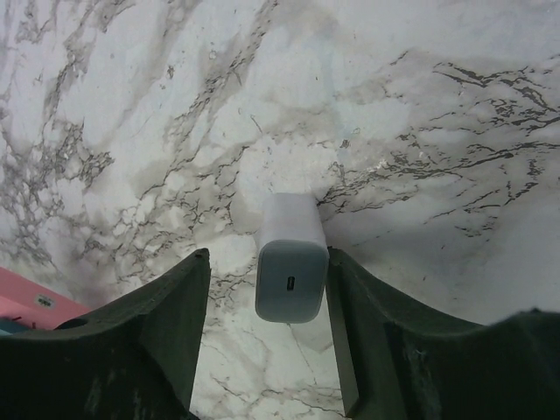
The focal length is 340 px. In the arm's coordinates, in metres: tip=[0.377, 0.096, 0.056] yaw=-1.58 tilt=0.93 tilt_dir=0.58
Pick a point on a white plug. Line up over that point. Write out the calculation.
White plug: pixel (291, 263)
Going straight down, the gripper lands at: (318, 240)
Gap right in the picture ≈ 0.021 m (as if seen from straight overhead; perspective puts the point's pixel left of the landing spot)
Gap up in the picture ≈ 0.003 m
Picture right, in the arm's axes = (cos(yaw), sin(yaw)) = (cos(-1.58), sin(-1.58)) = (-0.009, -1.000)
Picture up, in the arm's axes = (-sin(yaw), cos(yaw)) = (1.000, -0.009)
Move = gap right · picture right + gap up · picture up = 0.021 · (-0.009, -1.000) + 0.003 · (1.000, -0.009) = (0.003, -0.021) m
Goal = tip + move = (0.377, 0.096) + (0.003, -0.021) = (0.380, 0.075) m
Length of the move = √(0.003² + (-0.021)²) = 0.021 m
Lined up before the move (within 0.02 m)? 0.021 ≥ 0.02, so no
